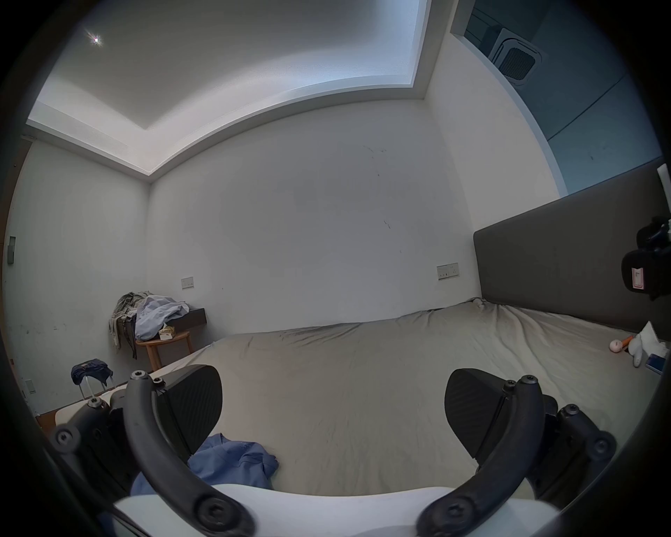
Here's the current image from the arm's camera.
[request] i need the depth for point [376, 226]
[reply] 1.35 m
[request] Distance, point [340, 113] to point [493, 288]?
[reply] 1.84 m
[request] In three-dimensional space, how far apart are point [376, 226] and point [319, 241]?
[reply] 0.42 m
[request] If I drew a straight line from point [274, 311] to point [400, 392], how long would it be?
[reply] 1.15 m
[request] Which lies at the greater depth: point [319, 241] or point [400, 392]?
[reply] point [319, 241]
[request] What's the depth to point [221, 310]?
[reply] 1.48 m
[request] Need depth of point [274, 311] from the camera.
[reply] 1.42 m
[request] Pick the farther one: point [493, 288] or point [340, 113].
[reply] point [340, 113]
